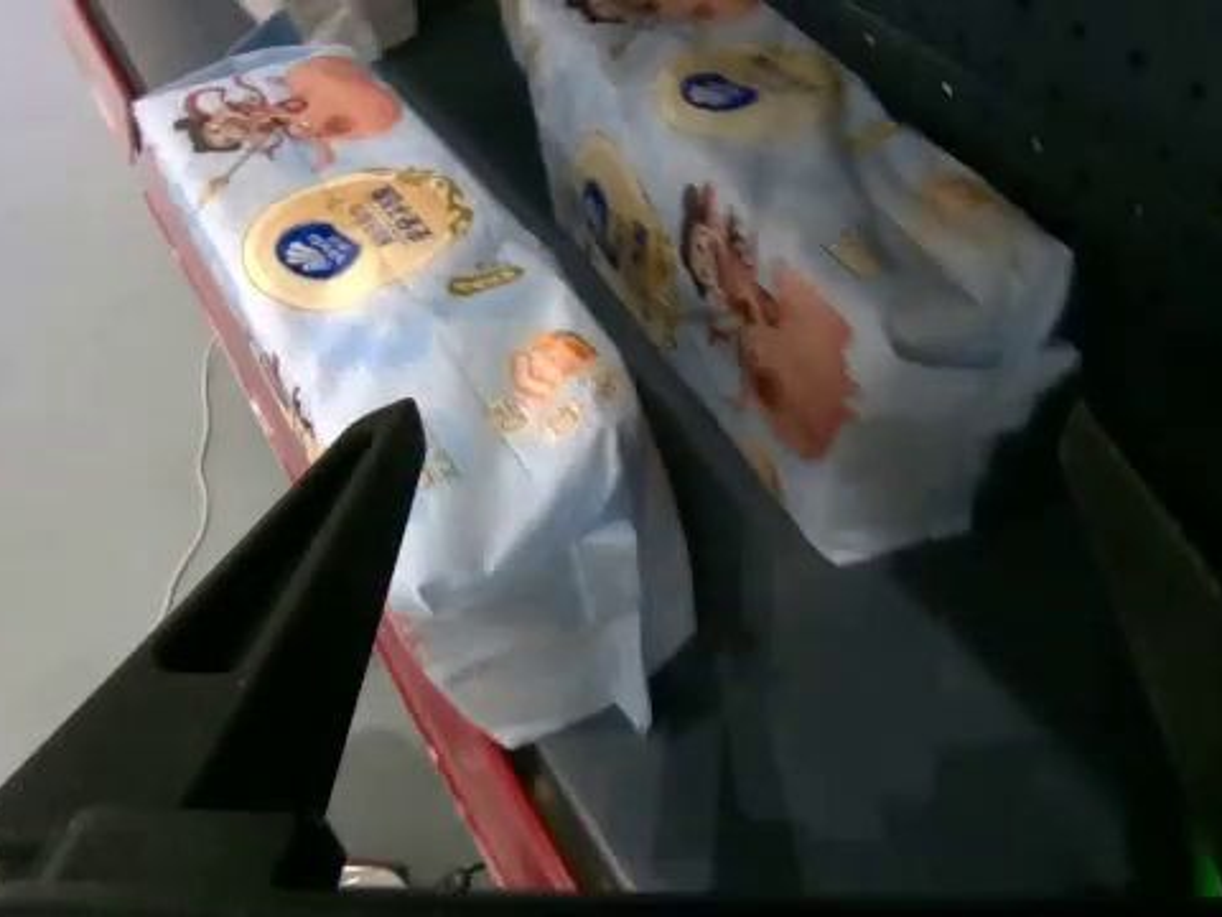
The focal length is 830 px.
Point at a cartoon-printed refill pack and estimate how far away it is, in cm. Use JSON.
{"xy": [403, 296], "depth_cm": 21.5}
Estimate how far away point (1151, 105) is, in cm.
30.7
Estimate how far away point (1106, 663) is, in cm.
25.5
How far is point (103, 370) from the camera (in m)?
1.417
